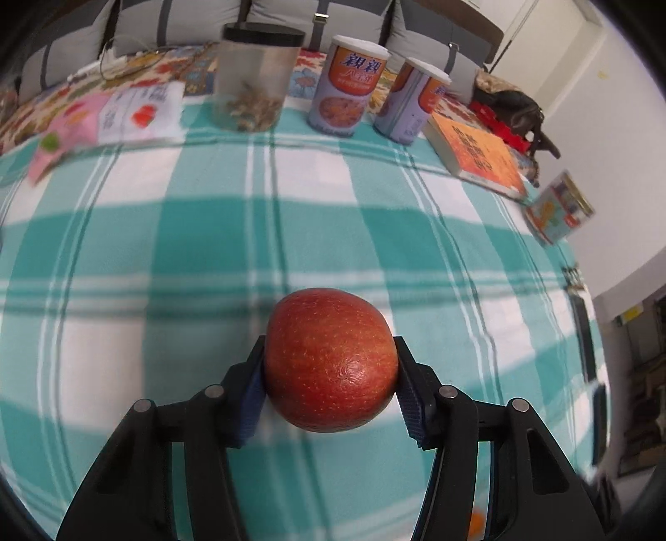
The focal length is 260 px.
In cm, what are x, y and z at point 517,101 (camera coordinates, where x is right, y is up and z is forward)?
(90.0, 83.3, 76.1)

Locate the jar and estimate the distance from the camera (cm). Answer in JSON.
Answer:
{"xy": [254, 79], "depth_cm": 19.5}

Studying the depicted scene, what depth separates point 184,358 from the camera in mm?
129

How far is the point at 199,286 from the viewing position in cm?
15.2

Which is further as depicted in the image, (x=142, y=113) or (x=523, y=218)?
(x=523, y=218)

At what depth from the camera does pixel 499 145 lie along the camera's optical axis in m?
0.38

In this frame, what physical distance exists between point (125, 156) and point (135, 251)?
0.13 m

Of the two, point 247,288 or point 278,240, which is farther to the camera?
point 278,240

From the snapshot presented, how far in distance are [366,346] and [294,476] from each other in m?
0.10

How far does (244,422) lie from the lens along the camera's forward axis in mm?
72

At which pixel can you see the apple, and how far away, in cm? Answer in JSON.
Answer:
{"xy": [329, 360], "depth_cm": 8.7}

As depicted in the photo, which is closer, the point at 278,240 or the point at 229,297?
the point at 229,297

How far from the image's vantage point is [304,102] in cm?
30.0

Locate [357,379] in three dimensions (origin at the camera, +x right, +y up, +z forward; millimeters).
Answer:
(10, -37, 87)

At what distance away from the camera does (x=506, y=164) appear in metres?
0.37

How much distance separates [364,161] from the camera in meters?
0.26

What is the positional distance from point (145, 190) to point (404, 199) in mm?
249

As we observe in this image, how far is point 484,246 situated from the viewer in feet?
0.86

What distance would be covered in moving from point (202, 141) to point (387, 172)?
0.666 feet
